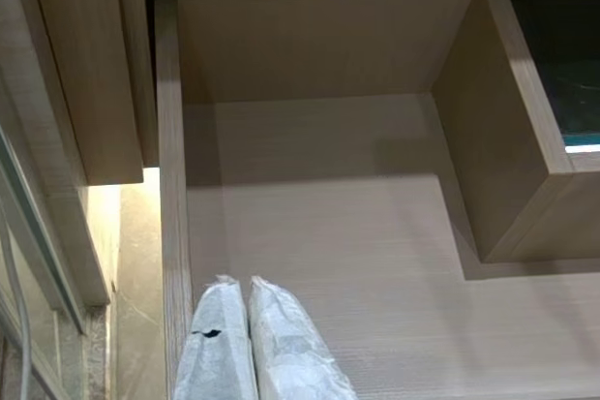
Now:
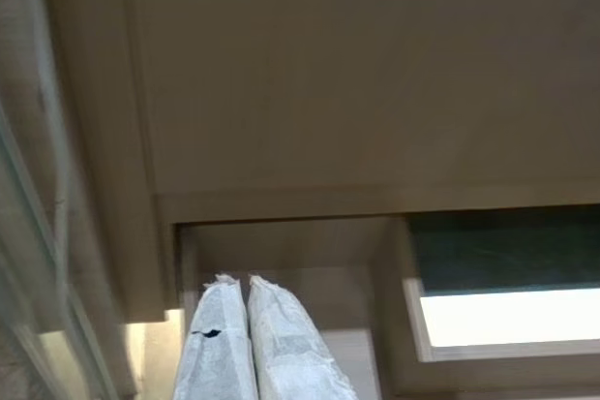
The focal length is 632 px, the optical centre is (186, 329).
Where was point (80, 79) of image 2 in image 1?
out of view
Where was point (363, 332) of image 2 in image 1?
[433, 180]
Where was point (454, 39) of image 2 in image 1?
out of view
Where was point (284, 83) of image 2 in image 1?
out of view
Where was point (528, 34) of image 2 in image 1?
out of view
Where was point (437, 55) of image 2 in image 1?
out of view
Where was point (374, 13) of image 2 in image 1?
out of view
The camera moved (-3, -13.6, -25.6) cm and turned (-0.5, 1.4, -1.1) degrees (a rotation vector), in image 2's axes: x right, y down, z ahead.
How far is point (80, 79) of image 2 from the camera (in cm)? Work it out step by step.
Same point in image 1: out of view, so can't triangulate
Depth by eye ~ 49.7 cm
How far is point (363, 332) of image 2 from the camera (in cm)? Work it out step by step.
Same point in image 1: (433, 180)
Lens distortion: small
With the camera's turn undone = (433, 180) rotated by (0.5, -1.4, 1.1) degrees = (419, 180)
Shift in y = 180 - 332 = -152 px
Pixels from centre = 180 - 329 = -149 px
Depth = (focal length * move down - pixels from centre * move ahead) / shift = (632 * (-13.6) - (-149) * (-25.6)) / (-152) = (-8595.2 - 3814.4) / (-152) = -12409.6 / (-152) = 81.6 cm
